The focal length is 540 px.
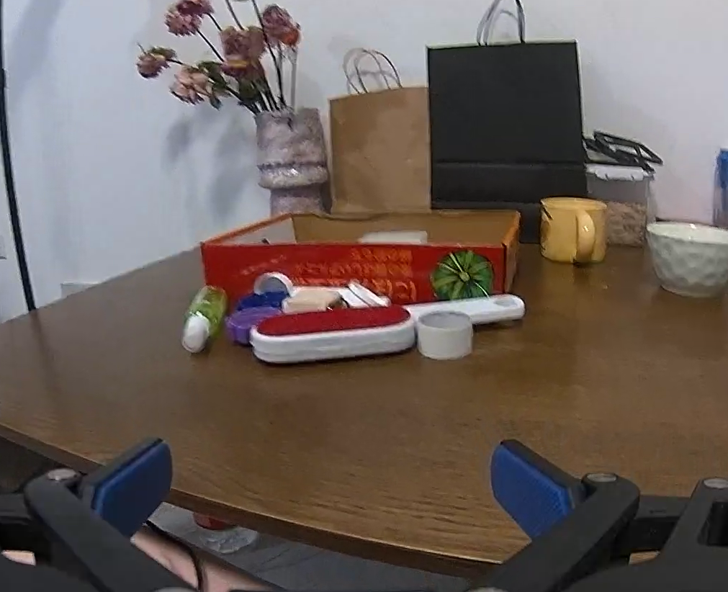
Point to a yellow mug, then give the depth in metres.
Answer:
(574, 230), 0.673 metres

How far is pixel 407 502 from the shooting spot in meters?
0.253

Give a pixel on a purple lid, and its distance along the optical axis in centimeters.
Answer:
(248, 323), 46.0 centimeters

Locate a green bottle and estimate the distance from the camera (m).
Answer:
[204,316], 0.477 m

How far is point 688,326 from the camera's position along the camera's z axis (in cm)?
44.2

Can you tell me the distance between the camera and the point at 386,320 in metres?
0.426

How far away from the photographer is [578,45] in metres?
0.805

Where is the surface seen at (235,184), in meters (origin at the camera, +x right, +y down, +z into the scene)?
(-0.283, -0.249, 1.156)

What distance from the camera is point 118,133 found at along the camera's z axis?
1247 mm

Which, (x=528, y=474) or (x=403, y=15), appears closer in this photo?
(x=528, y=474)

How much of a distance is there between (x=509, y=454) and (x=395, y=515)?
0.145m

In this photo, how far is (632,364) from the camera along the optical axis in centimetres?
37.6

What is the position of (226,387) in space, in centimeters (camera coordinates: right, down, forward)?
(-10.2, 6.8, 38.5)

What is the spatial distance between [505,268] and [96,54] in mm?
1274

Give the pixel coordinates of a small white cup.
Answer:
[446,336]

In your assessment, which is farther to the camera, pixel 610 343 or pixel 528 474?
pixel 610 343

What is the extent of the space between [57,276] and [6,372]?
1242 mm

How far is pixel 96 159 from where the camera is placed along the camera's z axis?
130.3 cm

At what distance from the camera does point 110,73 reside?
1206 millimetres

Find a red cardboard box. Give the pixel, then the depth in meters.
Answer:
(361, 261), 0.514 meters

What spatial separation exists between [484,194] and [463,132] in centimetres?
10.7

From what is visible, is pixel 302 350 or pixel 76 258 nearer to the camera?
pixel 302 350

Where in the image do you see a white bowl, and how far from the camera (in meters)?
(693, 257), 0.496 meters
